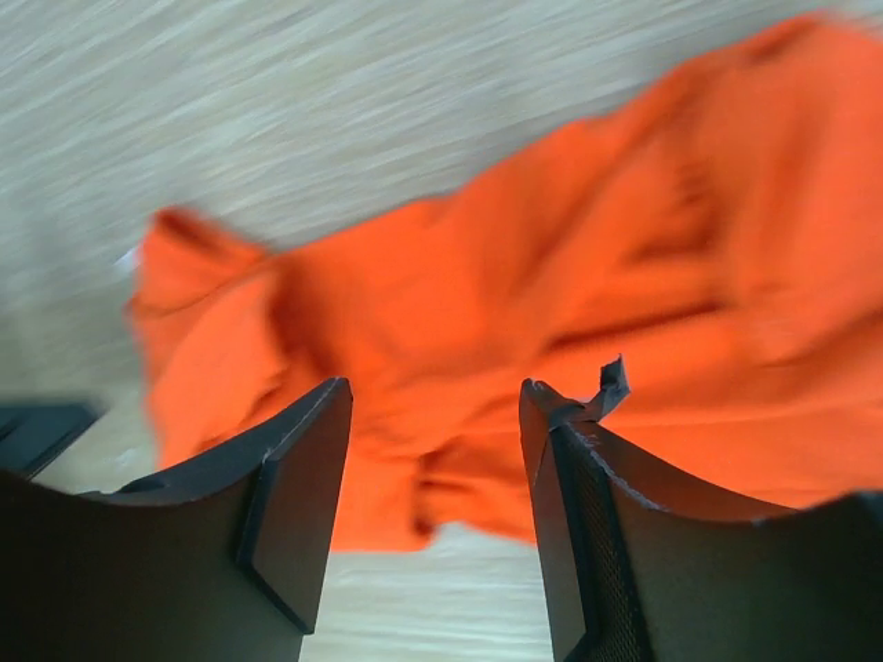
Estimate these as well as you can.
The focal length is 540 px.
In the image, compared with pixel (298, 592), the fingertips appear higher.
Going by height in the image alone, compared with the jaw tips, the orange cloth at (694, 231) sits higher.
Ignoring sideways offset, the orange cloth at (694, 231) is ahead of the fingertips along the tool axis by 10.3 cm.
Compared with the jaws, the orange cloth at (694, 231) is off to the right.
